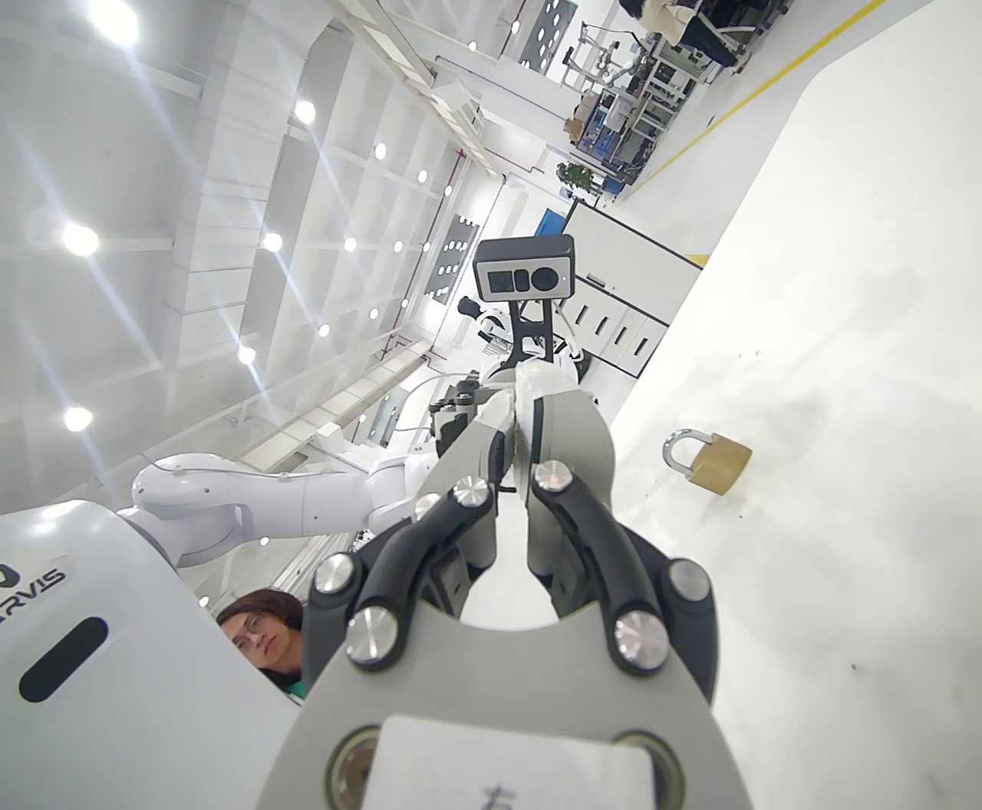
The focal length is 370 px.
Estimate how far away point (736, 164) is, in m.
2.645
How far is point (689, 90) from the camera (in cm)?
511.3
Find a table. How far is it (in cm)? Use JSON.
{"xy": [845, 305], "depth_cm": 25.3}
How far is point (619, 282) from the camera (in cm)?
226.5
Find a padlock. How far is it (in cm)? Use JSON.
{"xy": [720, 459], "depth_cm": 28.7}
